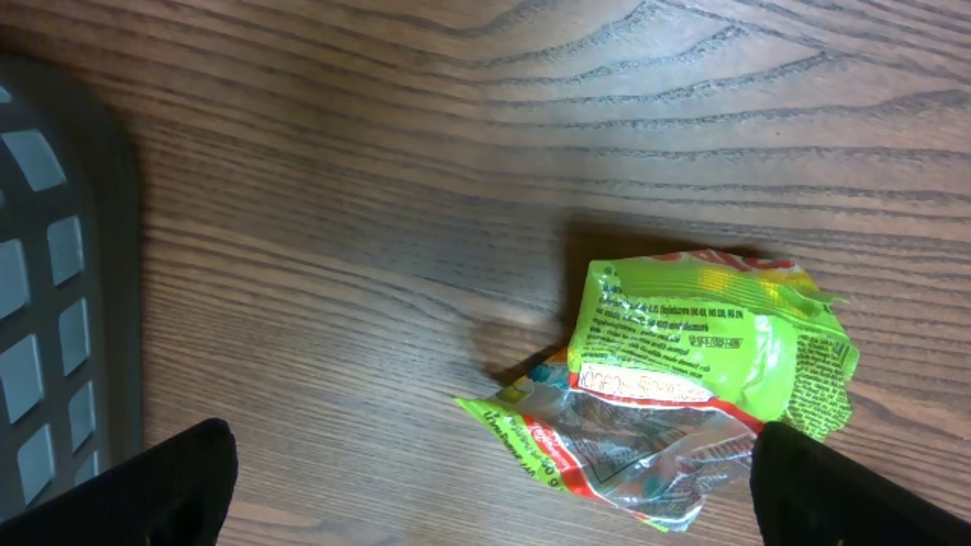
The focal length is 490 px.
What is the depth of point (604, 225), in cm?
20.0
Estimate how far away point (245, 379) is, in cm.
24.6
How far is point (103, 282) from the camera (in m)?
0.19
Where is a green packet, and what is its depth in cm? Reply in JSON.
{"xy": [698, 378], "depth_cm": 16.8}
